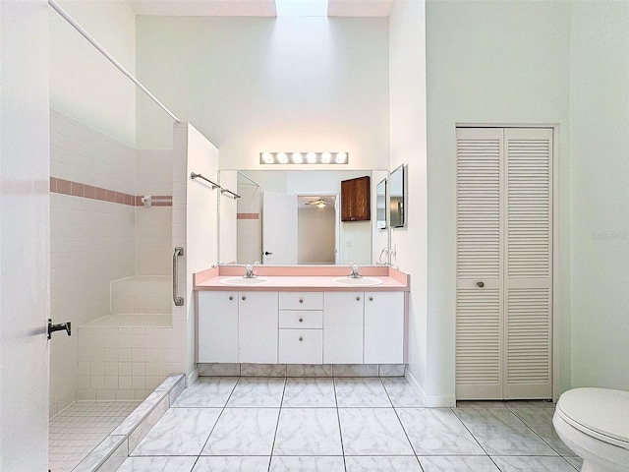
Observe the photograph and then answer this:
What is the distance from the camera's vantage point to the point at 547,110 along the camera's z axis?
2322mm

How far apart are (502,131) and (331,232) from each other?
5.23 feet

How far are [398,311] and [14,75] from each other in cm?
254

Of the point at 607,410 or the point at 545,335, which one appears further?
the point at 545,335

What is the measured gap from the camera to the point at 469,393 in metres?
2.37

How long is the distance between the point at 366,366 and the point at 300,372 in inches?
21.2

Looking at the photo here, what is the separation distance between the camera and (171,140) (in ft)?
10.9

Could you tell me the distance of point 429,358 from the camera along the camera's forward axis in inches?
91.2

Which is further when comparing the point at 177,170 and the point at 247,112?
the point at 247,112

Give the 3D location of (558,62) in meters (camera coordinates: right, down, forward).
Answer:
(1.64, -1.16, 2.31)

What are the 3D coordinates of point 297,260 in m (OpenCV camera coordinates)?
(-0.16, 0.23, 3.28)

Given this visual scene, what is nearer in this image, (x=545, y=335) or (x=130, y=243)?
(x=545, y=335)

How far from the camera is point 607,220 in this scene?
2.01m

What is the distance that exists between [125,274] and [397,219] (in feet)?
8.14

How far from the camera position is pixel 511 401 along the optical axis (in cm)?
238

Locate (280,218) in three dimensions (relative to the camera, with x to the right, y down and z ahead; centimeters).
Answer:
(-32, -16, 326)

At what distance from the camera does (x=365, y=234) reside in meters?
3.28

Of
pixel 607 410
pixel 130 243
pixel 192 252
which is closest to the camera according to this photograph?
pixel 607 410

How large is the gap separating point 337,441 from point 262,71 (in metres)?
3.13

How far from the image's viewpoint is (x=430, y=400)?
7.61 feet

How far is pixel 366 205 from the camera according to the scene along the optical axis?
3279mm

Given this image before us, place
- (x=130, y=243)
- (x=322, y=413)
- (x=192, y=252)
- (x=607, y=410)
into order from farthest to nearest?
1. (x=130, y=243)
2. (x=192, y=252)
3. (x=322, y=413)
4. (x=607, y=410)

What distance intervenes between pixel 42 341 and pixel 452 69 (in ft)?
8.53
